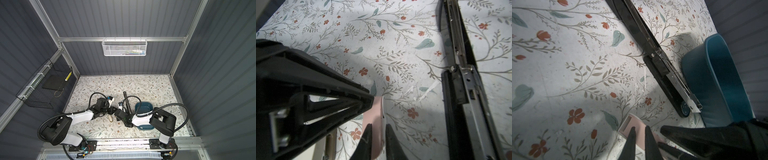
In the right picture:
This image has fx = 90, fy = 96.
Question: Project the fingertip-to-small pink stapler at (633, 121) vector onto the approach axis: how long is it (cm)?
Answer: 1.7 centimetres

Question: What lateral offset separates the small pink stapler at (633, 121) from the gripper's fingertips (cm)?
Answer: left by 0.7 centimetres

